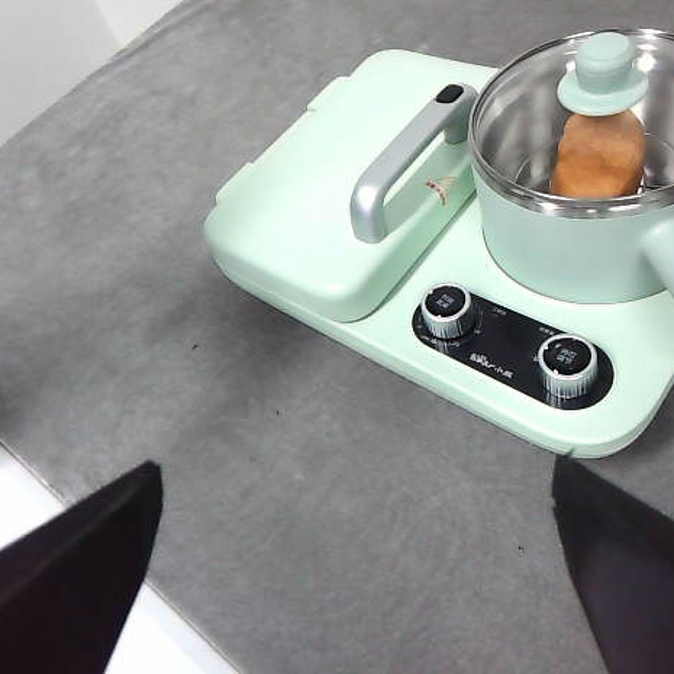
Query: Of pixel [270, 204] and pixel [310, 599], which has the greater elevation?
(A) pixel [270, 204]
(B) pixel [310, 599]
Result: A
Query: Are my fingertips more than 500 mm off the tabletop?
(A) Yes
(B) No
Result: B
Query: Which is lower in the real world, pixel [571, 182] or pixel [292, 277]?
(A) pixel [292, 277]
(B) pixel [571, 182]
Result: A
